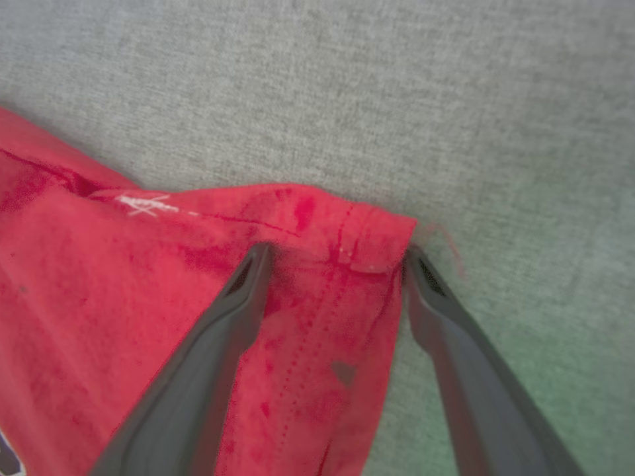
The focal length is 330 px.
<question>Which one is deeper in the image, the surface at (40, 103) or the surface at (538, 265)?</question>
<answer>surface at (40, 103)</answer>
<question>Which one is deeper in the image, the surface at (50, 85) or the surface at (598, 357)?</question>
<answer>surface at (50, 85)</answer>
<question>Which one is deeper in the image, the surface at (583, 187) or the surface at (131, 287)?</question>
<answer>surface at (131, 287)</answer>
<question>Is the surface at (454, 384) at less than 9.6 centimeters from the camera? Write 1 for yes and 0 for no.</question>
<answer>1</answer>
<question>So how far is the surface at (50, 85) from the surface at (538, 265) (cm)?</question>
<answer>17.3</answer>
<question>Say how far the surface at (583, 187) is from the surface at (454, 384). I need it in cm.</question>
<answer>6.0</answer>
